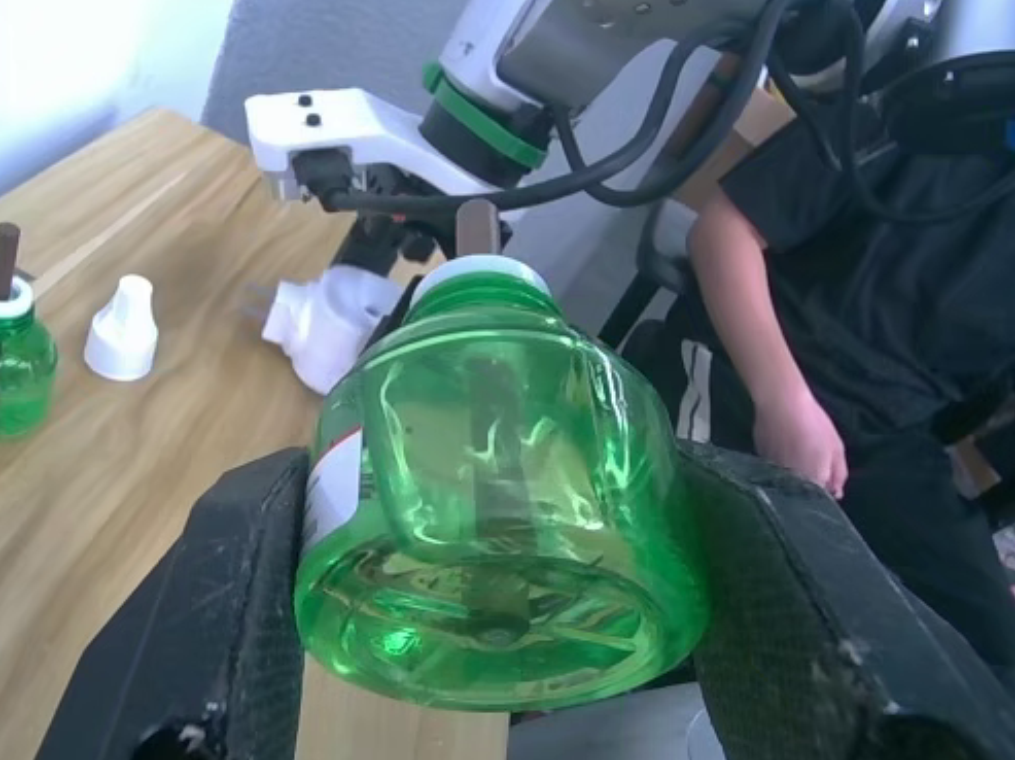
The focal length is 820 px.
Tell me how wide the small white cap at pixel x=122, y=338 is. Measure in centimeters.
2.5 centimeters.

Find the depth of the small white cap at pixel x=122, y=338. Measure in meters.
0.327 meters.

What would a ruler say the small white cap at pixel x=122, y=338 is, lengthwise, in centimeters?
4.3 centimeters.

